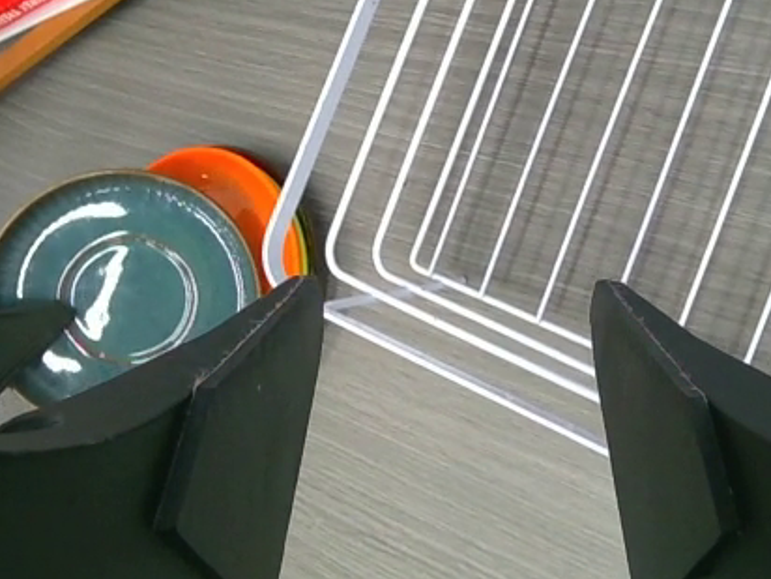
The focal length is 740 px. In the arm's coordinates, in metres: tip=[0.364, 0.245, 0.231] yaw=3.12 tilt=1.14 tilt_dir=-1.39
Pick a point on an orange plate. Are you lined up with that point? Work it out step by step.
Orange plate: pixel (216, 171)
Going straight down, the gripper lands at: (648, 341)
Offset right in the image ≈ -0.230 m
Offset up in the image ≈ 0.096 m
Image right, in the arm's axes = (cos(yaw), sin(yaw)) = (cos(3.12), sin(3.12)) = (-1.000, 0.022)
Image up, in the arm's axes = (-sin(yaw), cos(yaw)) = (-0.022, -1.000)
Move = offset right * image right + offset up * image up = -0.230 * (-1.000, 0.022) + 0.096 * (-0.022, -1.000) = (0.228, -0.101) m
New position = tip + move = (0.364, 0.245) + (0.228, -0.101) = (0.592, 0.144) m
Length of the move = sqrt(0.228^2 + (-0.101)^2) = 0.249 m
Lined up (within 0.02 m)? 0.249 >= 0.02, so no
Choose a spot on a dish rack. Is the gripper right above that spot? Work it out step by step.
Dish rack: pixel (723, 57)
Going straight down, the gripper lands at: (648, 341)
Offset right in the image ≈ 0.043 m
Offset up in the image ≈ 0.130 m
Image right, in the arm's axes = (cos(yaw), sin(yaw)) = (cos(3.12), sin(3.12)) = (-1.000, 0.022)
Image up, in the arm's axes = (-sin(yaw), cos(yaw)) = (-0.022, -1.000)
Move = offset right * image right + offset up * image up = 0.043 * (-1.000, 0.022) + 0.130 * (-0.022, -1.000) = (-0.046, -0.129) m
New position = tip + move = (0.364, 0.245) + (-0.046, -0.129) = (0.318, 0.116) m
Length of the move = sqrt((-0.046)^2 + (-0.129)^2) = 0.137 m
Lined up (within 0.02 m)? 0.137 >= 0.02, so no
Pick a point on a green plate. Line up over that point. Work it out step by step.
Green plate: pixel (150, 265)
Going straight down, the gripper lands at: (648, 341)
Offset right in the image ≈ -0.244 m
Offset up in the image ≈ 0.040 m
Image right, in the arm's axes = (cos(yaw), sin(yaw)) = (cos(3.12), sin(3.12)) = (-1.000, 0.022)
Image up, in the arm's axes = (-sin(yaw), cos(yaw)) = (-0.022, -1.000)
Move = offset right * image right + offset up * image up = -0.244 * (-1.000, 0.022) + 0.040 * (-0.022, -1.000) = (0.243, -0.045) m
New position = tip + move = (0.364, 0.245) + (0.243, -0.045) = (0.607, 0.200) m
Length of the move = sqrt(0.243^2 + (-0.045)^2) = 0.247 m
Lined up to begin with (within 0.02 m)? 0.247 >= 0.02, so no
